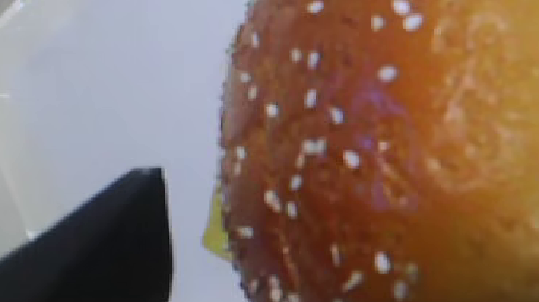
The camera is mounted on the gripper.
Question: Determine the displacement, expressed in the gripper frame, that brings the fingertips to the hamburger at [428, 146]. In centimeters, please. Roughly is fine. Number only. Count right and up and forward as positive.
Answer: +1, +3, -3

